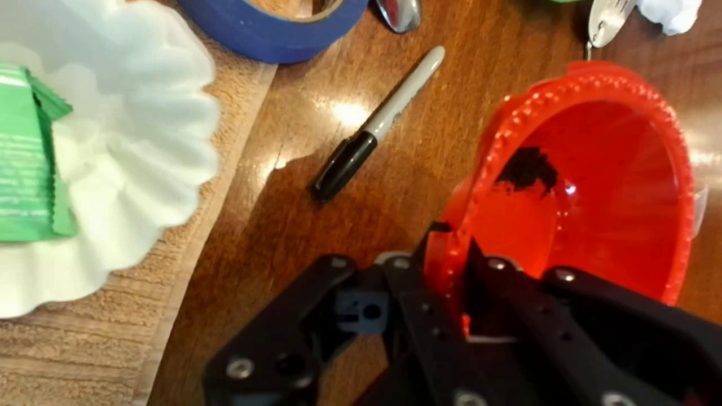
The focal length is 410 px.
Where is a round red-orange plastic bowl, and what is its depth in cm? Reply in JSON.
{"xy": [607, 226], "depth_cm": 19.5}
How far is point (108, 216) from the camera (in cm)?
16.4
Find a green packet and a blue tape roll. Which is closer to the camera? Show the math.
Green packet: pixel (36, 216), depth ≈ 15.1 cm
Blue tape roll: pixel (274, 40), depth ≈ 20.3 cm
Comparison: 15.1 < 20.3
Answer: green packet
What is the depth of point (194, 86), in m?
0.156
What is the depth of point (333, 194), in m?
0.237
